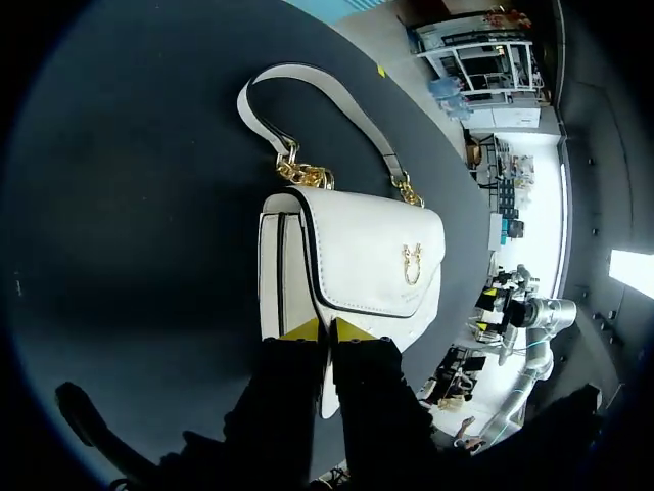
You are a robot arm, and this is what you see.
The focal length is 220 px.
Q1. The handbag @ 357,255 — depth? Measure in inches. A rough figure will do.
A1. About 5 inches

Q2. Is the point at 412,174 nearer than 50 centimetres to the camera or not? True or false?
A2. True

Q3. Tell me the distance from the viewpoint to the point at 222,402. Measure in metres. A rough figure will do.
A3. About 0.12 metres

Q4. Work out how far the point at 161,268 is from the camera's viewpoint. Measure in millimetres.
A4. About 98 millimetres

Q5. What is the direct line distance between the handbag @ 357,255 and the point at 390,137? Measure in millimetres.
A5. About 196 millimetres

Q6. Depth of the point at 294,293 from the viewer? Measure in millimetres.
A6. About 119 millimetres

